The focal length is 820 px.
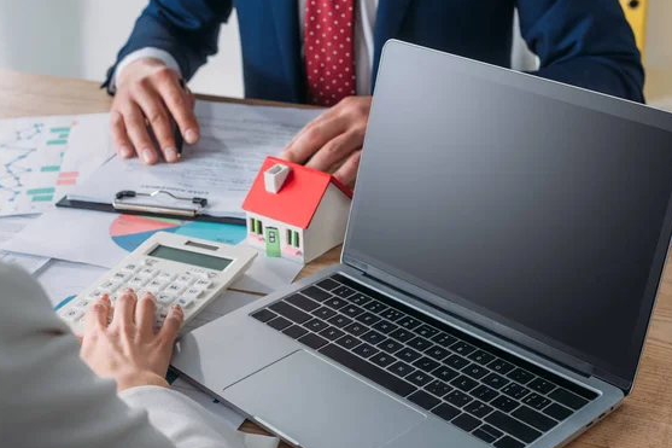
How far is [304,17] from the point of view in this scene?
1480mm

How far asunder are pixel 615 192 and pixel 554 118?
0.29ft

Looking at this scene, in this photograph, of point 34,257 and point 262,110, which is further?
point 262,110

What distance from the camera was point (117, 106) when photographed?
1306 millimetres

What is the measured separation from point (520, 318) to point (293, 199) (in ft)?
1.08

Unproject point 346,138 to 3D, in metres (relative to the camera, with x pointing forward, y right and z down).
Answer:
(1.15, 0.02, -0.12)

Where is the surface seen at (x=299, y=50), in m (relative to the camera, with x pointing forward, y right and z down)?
(1.51, -0.07, -0.32)

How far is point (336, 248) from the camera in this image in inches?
39.6

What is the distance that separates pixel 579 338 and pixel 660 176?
0.53ft

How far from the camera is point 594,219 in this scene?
718 millimetres

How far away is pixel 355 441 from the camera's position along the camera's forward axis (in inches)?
26.5

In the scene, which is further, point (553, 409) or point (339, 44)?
point (339, 44)

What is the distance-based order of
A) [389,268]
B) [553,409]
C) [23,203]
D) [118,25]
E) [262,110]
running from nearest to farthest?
[553,409], [389,268], [23,203], [262,110], [118,25]

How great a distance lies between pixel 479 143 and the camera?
31.5 inches

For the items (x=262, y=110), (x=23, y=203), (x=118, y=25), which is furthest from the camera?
(x=118, y=25)

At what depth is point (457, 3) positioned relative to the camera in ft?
4.81

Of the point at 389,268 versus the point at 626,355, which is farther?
the point at 389,268

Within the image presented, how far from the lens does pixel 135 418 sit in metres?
0.51

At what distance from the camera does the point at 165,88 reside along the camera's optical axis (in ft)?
4.33

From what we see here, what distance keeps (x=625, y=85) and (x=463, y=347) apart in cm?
71

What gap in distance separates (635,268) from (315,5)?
2.99 feet

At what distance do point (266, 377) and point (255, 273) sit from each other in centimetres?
22

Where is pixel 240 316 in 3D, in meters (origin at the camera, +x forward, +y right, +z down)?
(0.85, -0.10, 0.10)
